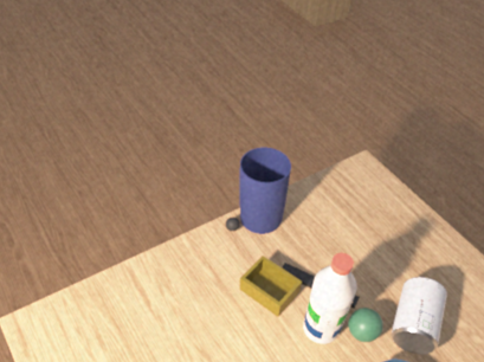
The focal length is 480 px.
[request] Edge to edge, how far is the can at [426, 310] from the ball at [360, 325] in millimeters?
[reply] Roughly 15 millimeters
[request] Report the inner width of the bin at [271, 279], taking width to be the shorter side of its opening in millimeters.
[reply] Roughly 51 millimeters
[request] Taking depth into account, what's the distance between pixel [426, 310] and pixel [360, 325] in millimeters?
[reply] Roughly 109 millimeters
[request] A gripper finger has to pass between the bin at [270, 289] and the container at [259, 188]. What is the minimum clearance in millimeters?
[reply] Roughly 74 millimeters
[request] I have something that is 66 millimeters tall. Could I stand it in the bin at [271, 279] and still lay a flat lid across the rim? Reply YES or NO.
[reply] NO
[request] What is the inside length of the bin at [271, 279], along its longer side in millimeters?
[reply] Roughly 74 millimeters
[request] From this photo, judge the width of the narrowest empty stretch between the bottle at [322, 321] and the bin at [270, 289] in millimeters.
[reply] Roughly 36 millimeters
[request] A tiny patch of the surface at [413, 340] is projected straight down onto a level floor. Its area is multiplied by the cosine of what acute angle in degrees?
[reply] Roughly 90°
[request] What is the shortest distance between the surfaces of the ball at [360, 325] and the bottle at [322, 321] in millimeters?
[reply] Roughly 9 millimeters
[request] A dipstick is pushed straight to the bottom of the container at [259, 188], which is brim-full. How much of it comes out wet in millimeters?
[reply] Roughly 136 millimeters
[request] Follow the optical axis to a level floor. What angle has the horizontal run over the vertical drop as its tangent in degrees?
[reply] Roughly 44°
